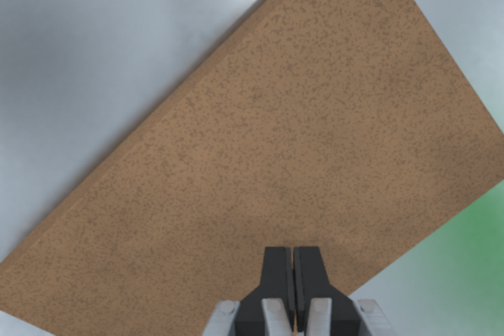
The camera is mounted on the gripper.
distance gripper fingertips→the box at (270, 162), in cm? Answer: Something like 4.0 centimeters.
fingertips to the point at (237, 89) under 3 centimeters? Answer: no
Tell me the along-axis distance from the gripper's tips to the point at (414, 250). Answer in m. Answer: 0.041 meters forward.
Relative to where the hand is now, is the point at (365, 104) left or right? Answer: My answer: right.
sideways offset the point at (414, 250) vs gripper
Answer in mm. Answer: Roughly 71 millimeters to the right for the point at (414, 250).
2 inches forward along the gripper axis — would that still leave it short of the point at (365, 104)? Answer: no
